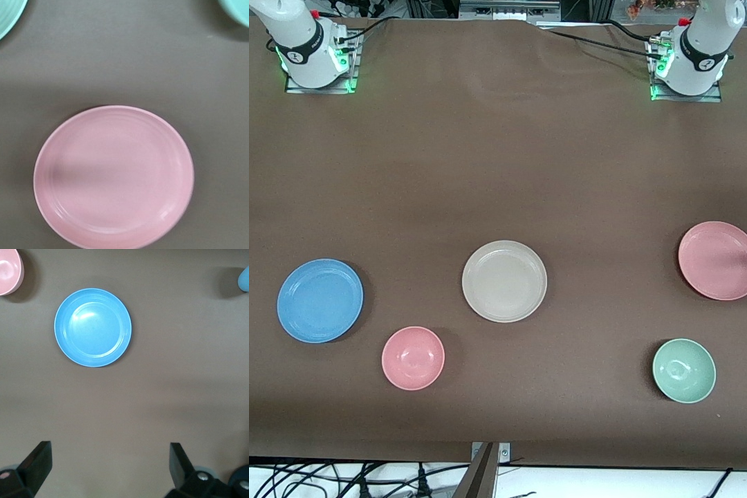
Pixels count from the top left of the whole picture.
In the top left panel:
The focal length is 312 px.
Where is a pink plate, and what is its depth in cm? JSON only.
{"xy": [114, 178], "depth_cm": 40.4}
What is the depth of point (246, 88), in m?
0.373
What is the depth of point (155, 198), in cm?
40.8
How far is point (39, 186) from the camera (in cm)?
38.7
